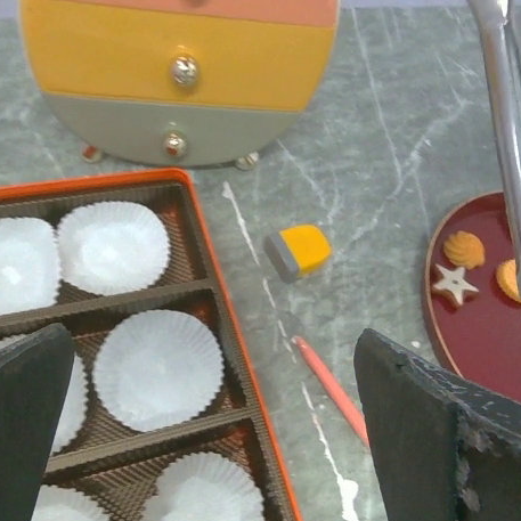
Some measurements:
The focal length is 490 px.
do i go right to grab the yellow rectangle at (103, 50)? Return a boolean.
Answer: False
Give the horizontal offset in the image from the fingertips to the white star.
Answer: Just about 21.4 cm right.
